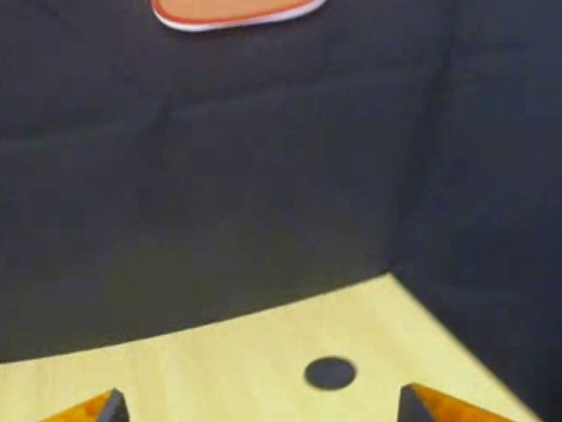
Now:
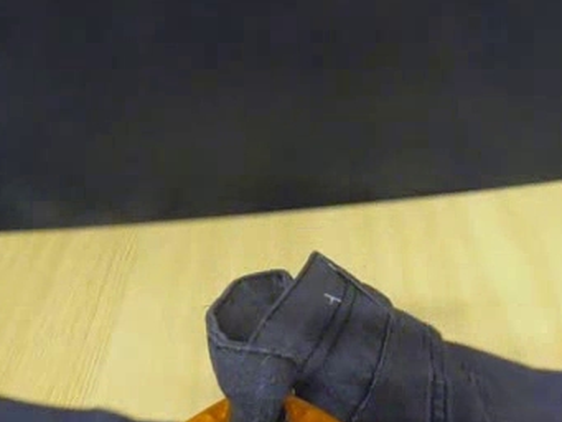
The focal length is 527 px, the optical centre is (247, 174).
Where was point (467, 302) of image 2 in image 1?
out of view
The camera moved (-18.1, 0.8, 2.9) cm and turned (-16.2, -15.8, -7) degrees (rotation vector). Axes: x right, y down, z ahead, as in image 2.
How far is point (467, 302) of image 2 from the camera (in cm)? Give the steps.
In image 1: out of view, so can't triangulate
Depth by eye ≈ 37.9 cm
